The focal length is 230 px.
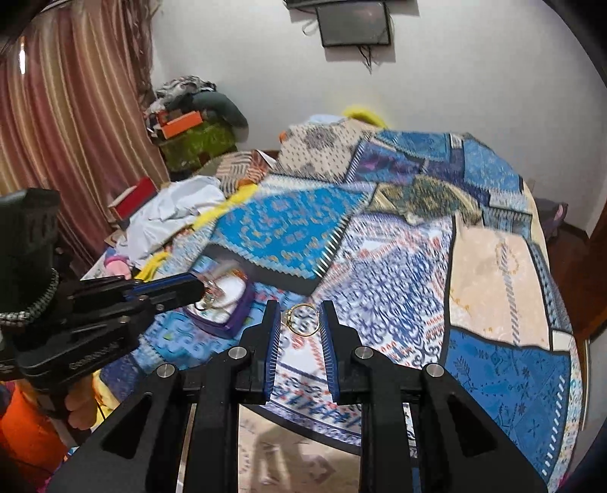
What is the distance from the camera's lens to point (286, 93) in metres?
1.33

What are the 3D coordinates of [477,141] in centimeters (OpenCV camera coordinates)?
(61.2, -36.9, 54.5)

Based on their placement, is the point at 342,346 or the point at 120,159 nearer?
the point at 342,346

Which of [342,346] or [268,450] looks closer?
[342,346]

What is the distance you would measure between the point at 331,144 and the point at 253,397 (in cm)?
66.1

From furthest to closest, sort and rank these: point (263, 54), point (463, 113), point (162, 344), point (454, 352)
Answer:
point (263, 54) > point (463, 113) > point (162, 344) > point (454, 352)

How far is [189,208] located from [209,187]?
236 millimetres

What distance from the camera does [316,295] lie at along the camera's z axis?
10.73 inches

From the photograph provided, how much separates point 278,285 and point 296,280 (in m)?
0.03

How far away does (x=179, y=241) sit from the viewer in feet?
1.40

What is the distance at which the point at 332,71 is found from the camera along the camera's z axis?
1.11m

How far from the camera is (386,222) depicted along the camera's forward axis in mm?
339

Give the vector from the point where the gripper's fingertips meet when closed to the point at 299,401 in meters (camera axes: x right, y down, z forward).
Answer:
(0.002, 0.082, 0.029)

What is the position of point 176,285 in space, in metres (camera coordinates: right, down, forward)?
(-0.085, 0.024, 0.150)

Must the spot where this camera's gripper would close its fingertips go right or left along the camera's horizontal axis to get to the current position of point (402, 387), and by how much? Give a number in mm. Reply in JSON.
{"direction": "right", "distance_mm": 34}

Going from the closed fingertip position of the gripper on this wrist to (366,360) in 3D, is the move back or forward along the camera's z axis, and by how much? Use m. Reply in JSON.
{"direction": "back", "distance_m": 0.056}

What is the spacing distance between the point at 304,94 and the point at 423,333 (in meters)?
1.57

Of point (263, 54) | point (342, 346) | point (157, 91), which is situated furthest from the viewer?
point (157, 91)

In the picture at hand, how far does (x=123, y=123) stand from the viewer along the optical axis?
1235 millimetres

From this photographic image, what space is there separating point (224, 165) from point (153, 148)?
932 mm

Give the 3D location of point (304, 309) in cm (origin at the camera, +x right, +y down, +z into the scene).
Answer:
(0.8, 5.9, 23.2)

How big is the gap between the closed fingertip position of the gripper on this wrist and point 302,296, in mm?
156

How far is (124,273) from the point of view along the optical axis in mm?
600

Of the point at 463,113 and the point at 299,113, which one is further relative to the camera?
the point at 299,113

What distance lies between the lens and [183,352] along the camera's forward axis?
0.24m

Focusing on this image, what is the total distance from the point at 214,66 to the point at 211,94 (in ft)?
1.05

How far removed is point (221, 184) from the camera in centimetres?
102.6
